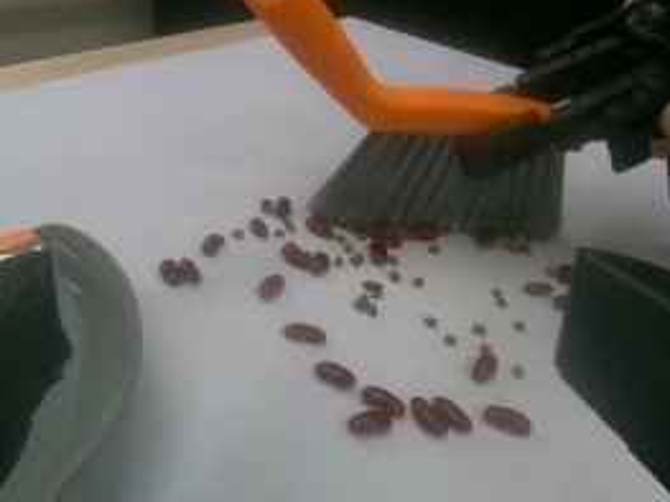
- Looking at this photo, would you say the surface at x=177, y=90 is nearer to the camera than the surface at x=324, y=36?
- No.
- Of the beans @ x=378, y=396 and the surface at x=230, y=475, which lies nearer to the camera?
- The surface at x=230, y=475.
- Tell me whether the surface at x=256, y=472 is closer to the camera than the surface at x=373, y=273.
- Yes.
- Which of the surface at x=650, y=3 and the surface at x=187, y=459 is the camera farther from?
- The surface at x=650, y=3.
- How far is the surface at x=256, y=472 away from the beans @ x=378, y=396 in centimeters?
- 5.5 cm.
